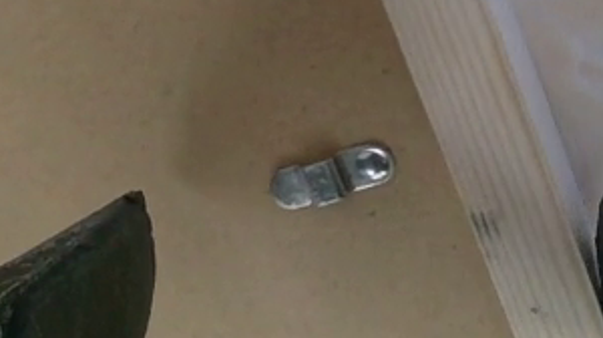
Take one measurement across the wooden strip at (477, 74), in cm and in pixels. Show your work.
Real size: about 1.8 cm
Edge pixels: (422, 97), (525, 56)
Apparent size = sqrt((525 - 422)^2 + (97 - 56)^2) = 111 px
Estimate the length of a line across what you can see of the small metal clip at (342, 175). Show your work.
Real size: about 2.3 cm
Edge pixels: (275, 196), (394, 159)
Apparent size = sqrt((394 - 275)^2 + (196 - 159)^2) = 125 px
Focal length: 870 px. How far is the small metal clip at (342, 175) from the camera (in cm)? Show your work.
Distance = focal length * real size / apparent size = 870 * 2.3 / 125 = 16.0 cm
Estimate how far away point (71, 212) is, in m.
0.169
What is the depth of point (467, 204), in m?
0.148
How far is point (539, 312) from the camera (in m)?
0.150
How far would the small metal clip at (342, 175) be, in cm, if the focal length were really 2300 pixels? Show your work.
Distance = focal length * real size / apparent size = 2300 * 2.3 / 125 = 42.3 cm
